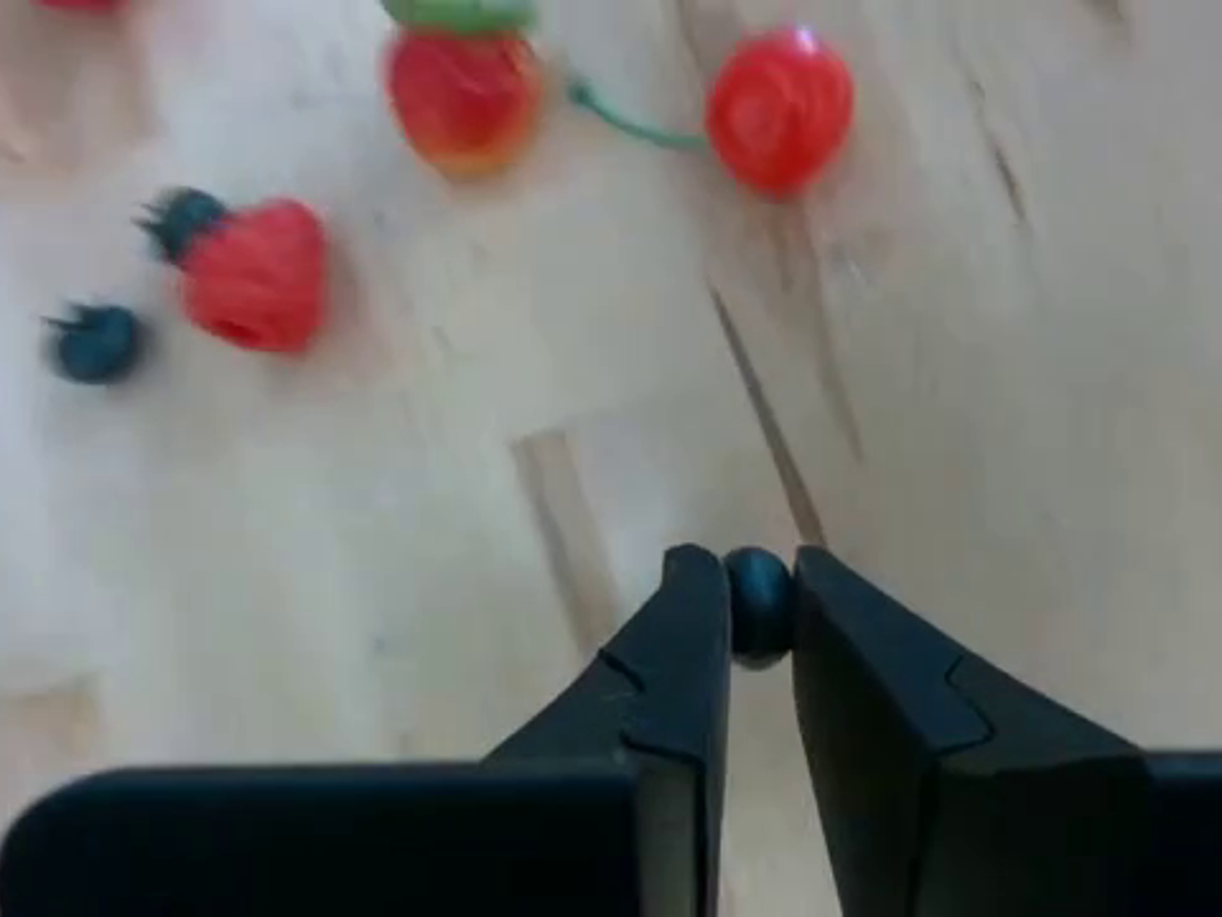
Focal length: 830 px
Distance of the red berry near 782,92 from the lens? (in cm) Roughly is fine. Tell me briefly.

The z-distance from the camera to the red berry near 782,92 is 13 centimetres.

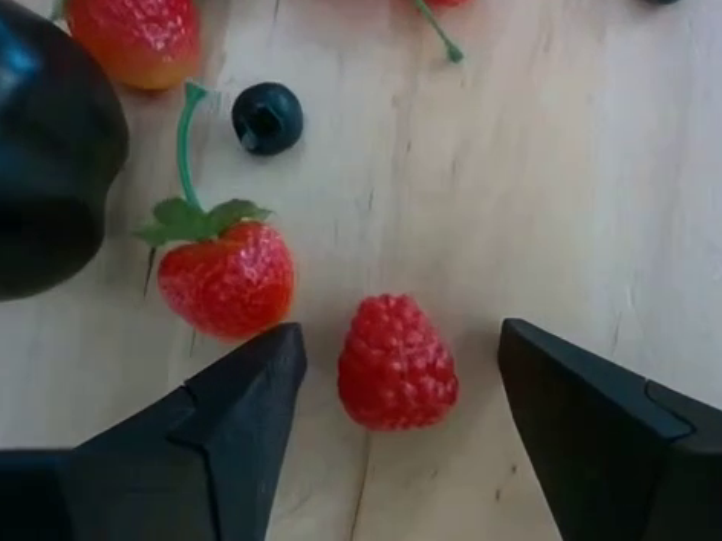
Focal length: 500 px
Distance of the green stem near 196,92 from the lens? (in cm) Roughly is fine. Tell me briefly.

The z-distance from the camera to the green stem near 196,92 is 11 centimetres.

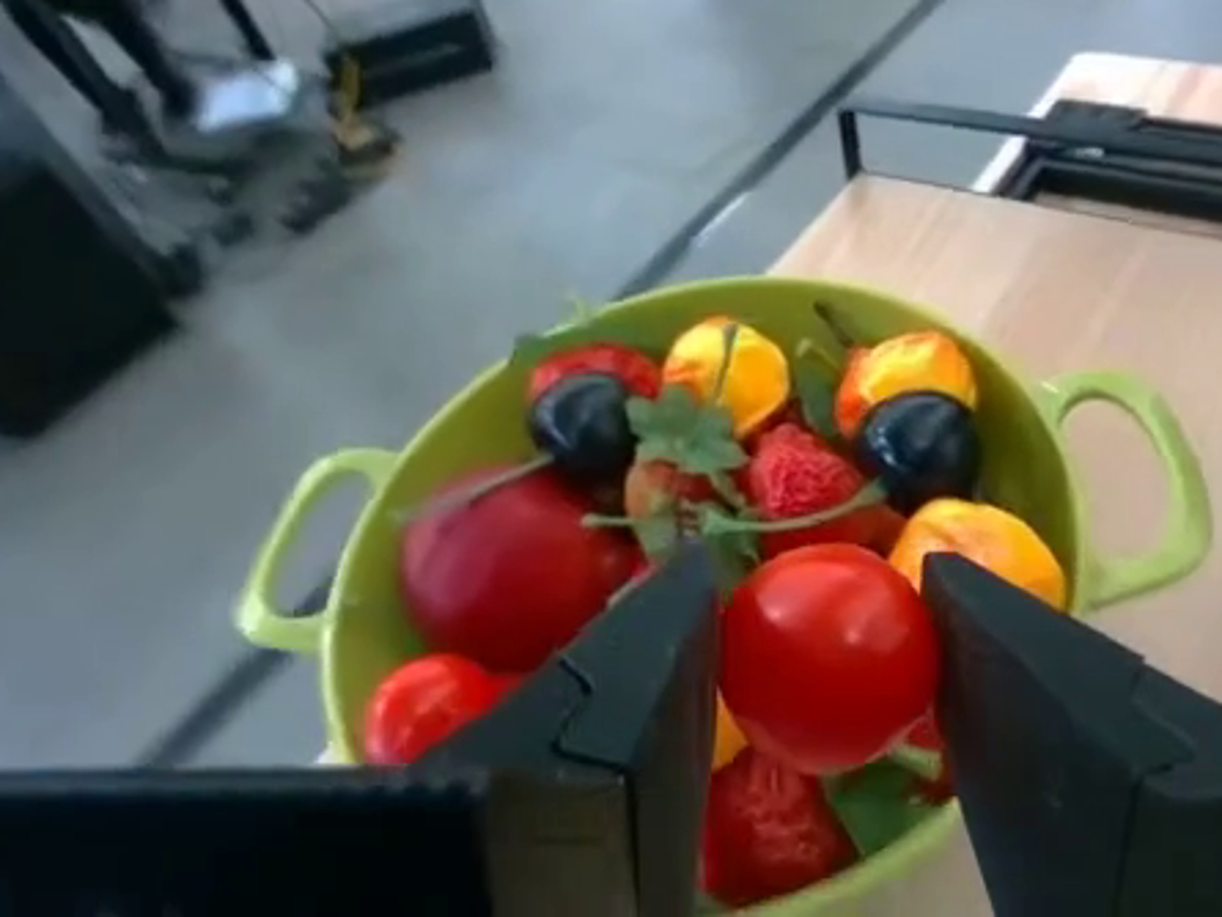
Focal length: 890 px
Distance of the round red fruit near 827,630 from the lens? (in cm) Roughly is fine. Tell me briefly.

The z-distance from the camera to the round red fruit near 827,630 is 9 centimetres.

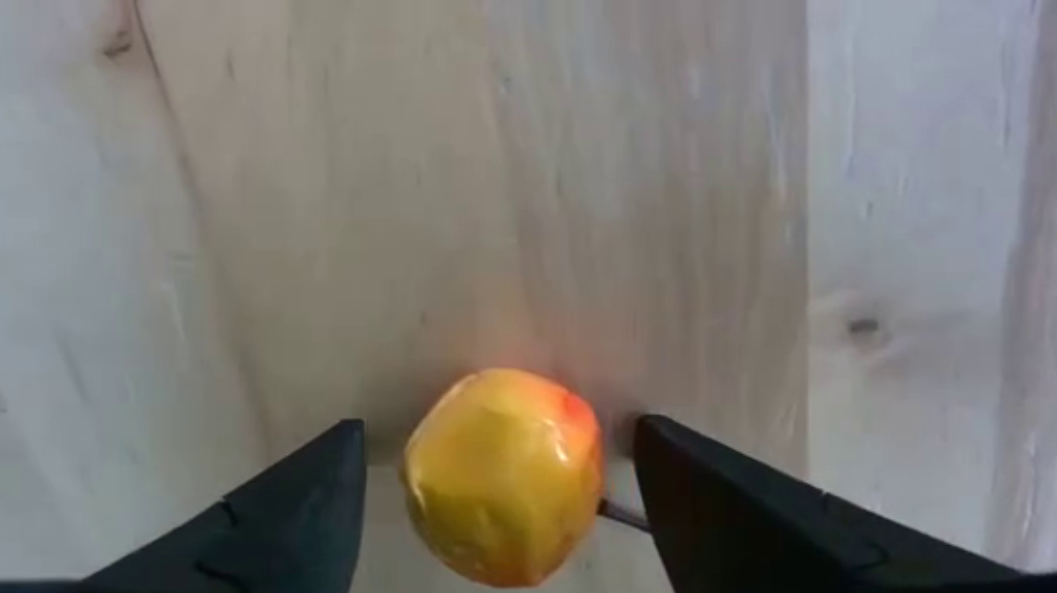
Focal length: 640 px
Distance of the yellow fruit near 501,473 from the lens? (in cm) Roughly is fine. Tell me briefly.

The z-distance from the camera to the yellow fruit near 501,473 is 9 centimetres.

